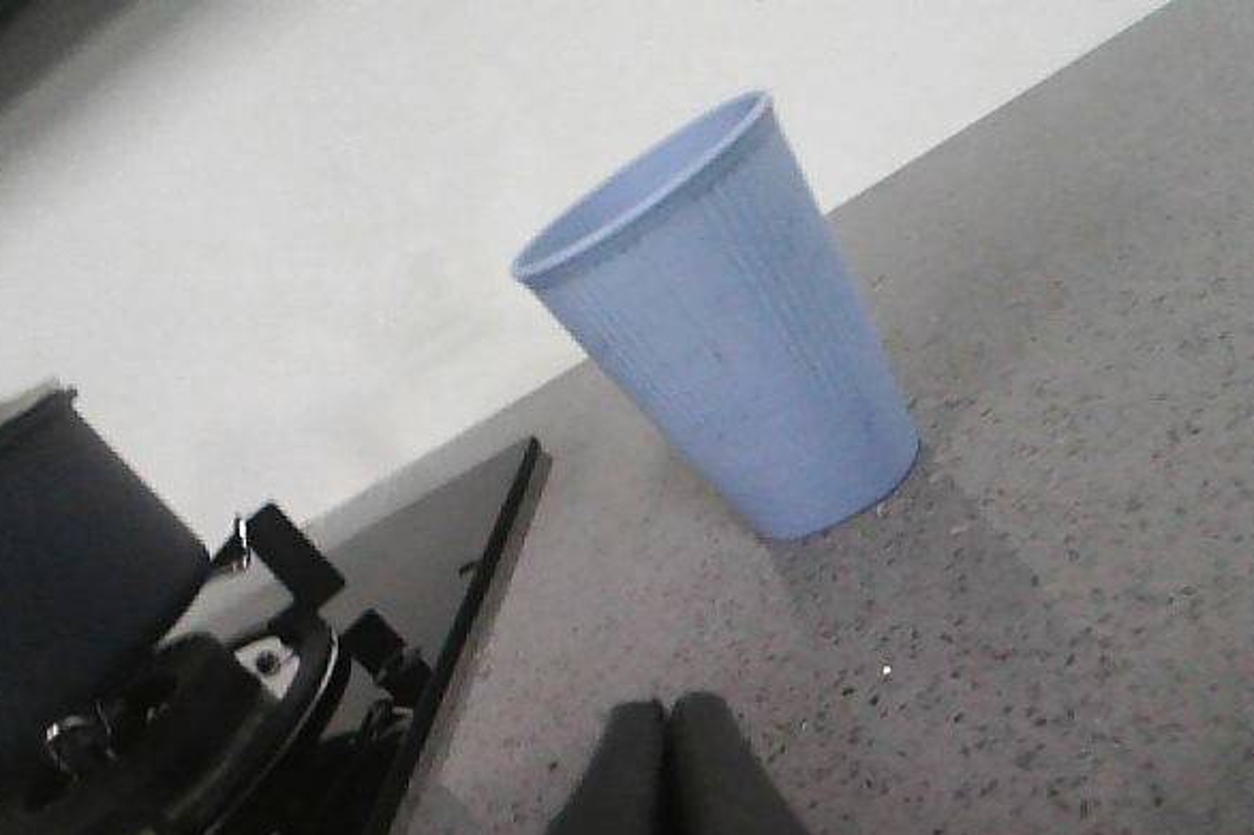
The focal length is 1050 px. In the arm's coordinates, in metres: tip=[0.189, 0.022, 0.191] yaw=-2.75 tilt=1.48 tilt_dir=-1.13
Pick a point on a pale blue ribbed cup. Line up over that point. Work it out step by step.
Pale blue ribbed cup: at (696, 272)
Going straight down, the gripper lands: below the picture
Error right in the picture ≈ 0.011 m
Error up in the picture ≈ 0.158 m
Picture right, in the arm's axes = (cos(yaw), sin(yaw)) = (cos(-2.75), sin(-2.75)) = (-0.924, -0.382)
Picture up, in the arm's axes = (-sin(yaw), cos(yaw)) = (0.382, -0.924)
Move = error right * picture right + error up * picture up = 0.011 * (-0.924, -0.382) + 0.158 * (0.382, -0.924) = (0.050, -0.150) m
Target = tip + move = (0.189, 0.022) + (0.050, -0.150) = (0.239, -0.128) m
Length of the move = sqrt(0.050^2 + (-0.150)^2) = 0.158 m
Lined up to begin with (within 0.02 m)? 0.158 >= 0.02, so no
